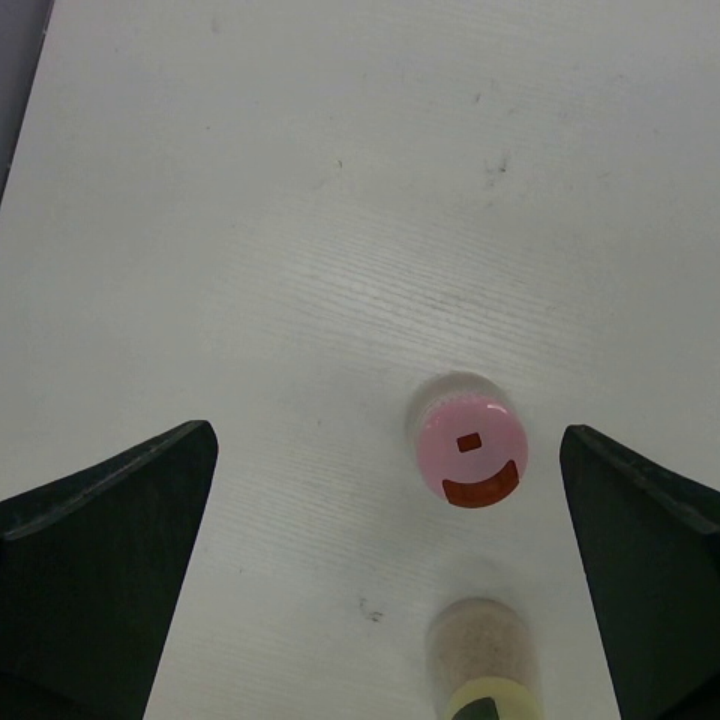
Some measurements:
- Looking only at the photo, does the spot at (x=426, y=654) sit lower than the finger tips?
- Yes.
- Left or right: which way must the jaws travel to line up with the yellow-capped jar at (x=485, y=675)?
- Right.
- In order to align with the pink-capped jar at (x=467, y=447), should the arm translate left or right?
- Right.
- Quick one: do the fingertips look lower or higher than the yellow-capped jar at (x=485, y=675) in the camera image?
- Higher.
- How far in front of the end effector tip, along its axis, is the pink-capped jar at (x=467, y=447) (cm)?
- ~4.5 cm.
